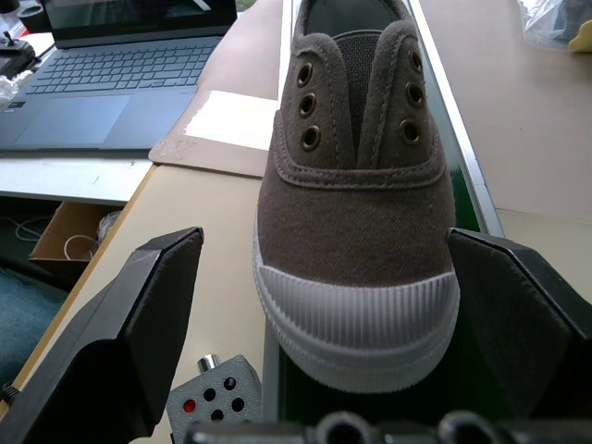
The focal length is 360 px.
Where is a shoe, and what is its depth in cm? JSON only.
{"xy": [356, 279], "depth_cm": 10.3}
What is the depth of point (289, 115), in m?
0.115
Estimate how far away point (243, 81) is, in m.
0.331
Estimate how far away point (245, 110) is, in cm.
30.7
